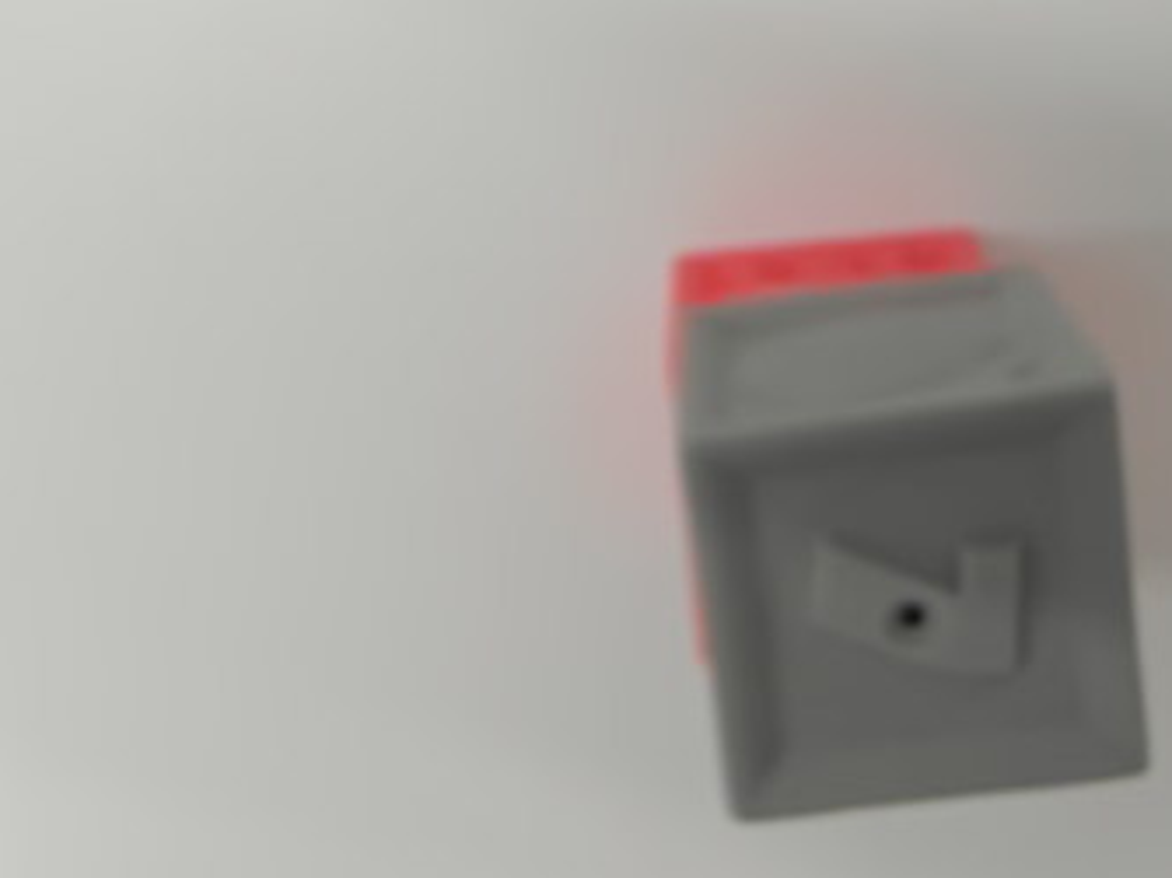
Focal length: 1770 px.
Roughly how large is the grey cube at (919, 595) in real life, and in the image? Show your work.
Physical size ~ 7.1 cm
Opposite edges: (882, 286), (943, 793)
Apparent size = sqrt((943 - 882)**2 + (793 - 286)**2) = 511 px
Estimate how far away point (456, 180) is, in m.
0.313
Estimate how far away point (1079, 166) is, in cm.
31.2
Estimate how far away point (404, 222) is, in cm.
31.5
